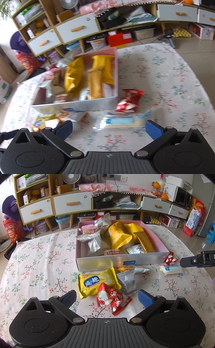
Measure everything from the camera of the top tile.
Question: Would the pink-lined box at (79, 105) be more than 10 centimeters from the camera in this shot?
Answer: Yes.

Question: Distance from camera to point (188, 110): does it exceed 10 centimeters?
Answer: Yes.

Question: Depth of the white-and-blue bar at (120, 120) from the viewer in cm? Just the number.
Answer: 19.4

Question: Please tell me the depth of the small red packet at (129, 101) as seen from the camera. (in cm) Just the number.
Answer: 21.2

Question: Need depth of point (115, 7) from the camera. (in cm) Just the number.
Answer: 76.0

